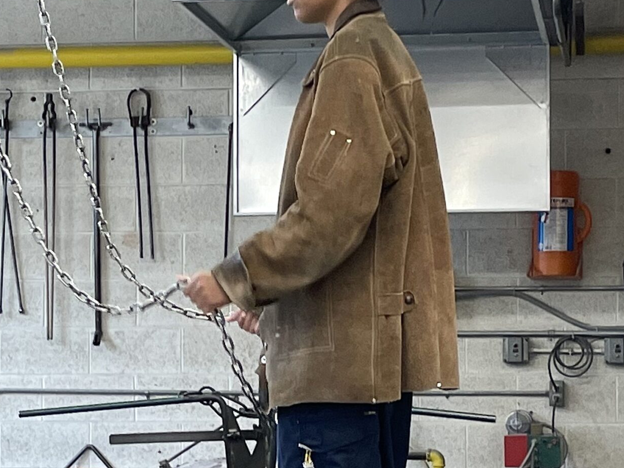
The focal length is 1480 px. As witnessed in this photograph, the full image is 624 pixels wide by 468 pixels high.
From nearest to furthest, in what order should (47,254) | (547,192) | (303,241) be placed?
(303,241)
(47,254)
(547,192)

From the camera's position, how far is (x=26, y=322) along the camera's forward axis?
6603 mm

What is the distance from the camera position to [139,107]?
6.62 metres

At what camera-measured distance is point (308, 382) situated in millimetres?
2352

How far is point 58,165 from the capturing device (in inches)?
261

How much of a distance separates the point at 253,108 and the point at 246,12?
62 cm

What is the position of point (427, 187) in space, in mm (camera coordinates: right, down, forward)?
(194, -77, 2520)

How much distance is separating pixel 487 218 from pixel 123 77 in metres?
1.73

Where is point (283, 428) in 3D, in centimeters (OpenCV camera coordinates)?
(-5, 32, 244)

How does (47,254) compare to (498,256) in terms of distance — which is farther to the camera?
(498,256)

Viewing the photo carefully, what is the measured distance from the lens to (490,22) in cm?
584

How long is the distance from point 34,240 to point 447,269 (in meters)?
4.35

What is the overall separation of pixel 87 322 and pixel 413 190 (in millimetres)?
4317

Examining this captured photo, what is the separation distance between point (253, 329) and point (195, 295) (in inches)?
9.1

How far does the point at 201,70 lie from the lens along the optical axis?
663 cm

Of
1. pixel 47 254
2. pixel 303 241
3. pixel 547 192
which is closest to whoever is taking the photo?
pixel 303 241

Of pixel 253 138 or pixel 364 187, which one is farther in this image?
pixel 253 138

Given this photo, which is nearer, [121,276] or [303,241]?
[303,241]

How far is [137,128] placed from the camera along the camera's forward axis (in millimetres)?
6594

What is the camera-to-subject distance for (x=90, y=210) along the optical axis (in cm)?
660

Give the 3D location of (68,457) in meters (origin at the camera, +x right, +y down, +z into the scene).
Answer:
(-1.09, 1.00, 6.55)

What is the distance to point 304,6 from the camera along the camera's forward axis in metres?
2.51

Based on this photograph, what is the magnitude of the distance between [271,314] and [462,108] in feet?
12.0
